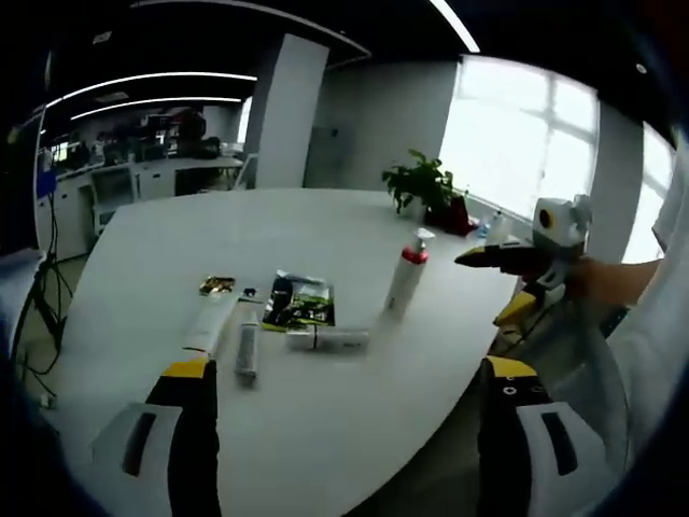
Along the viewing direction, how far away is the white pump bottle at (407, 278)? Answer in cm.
36.5 centimetres.
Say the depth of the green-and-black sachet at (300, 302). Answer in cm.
39.3 centimetres.
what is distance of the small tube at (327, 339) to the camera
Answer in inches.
12.0 inches.
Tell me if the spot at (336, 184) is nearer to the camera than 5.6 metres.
Yes.
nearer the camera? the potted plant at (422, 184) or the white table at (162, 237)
The white table.
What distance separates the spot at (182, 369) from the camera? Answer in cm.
6.9 centimetres.
